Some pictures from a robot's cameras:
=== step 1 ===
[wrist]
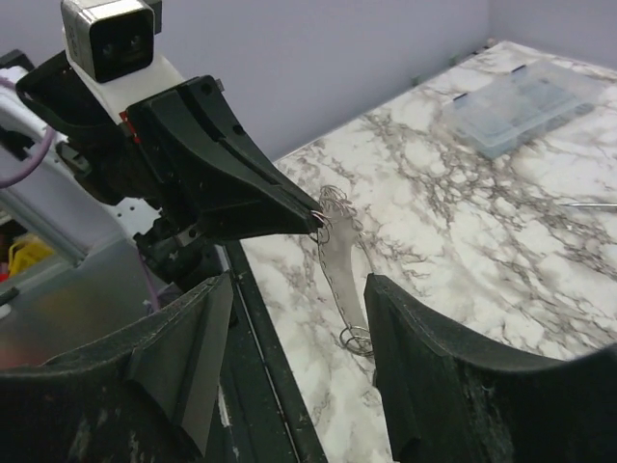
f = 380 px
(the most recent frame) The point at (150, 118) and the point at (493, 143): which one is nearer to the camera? The point at (150, 118) is in front.
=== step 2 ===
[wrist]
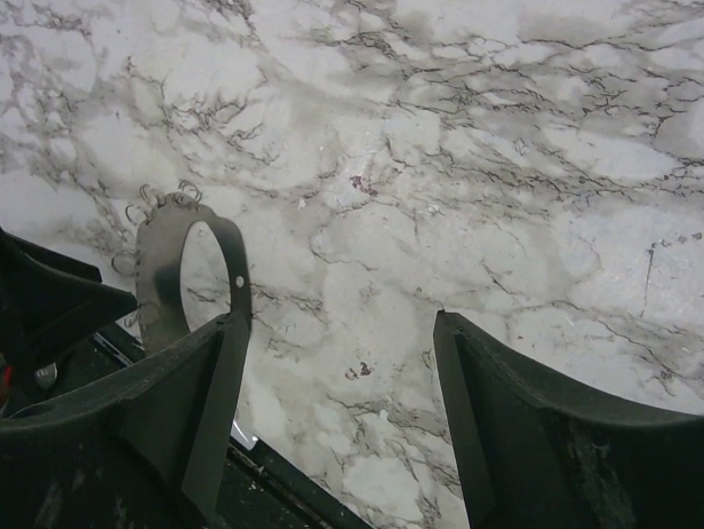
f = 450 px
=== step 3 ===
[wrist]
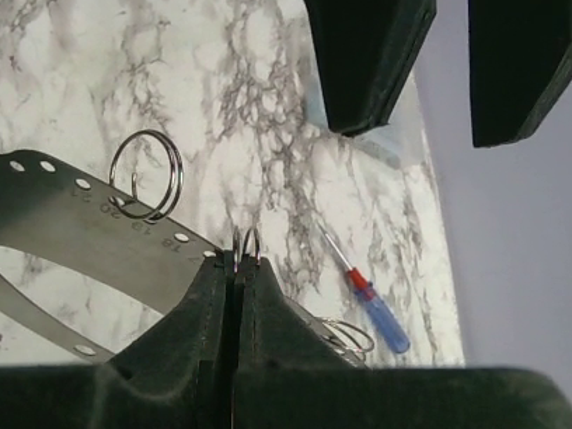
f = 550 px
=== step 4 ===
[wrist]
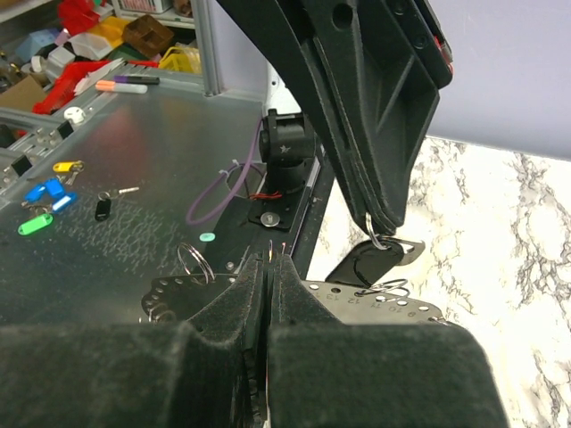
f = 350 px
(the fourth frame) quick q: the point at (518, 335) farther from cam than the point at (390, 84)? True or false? true
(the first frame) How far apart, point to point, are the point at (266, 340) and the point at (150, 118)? Estimated: 36.9 cm.
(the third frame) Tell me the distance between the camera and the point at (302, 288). Maybe 58.7 cm.
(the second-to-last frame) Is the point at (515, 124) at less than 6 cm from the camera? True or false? false
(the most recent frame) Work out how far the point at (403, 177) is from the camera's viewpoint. About 14.3 cm.
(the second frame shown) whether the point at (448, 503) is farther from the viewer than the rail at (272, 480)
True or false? false
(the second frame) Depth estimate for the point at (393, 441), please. Around 30.8 cm.
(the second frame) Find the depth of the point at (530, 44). I'd estimate 29.1 cm.
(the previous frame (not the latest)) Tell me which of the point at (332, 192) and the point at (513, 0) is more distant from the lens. The farther one is the point at (332, 192).
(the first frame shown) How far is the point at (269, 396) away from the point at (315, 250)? Around 22.7 cm, point to point.
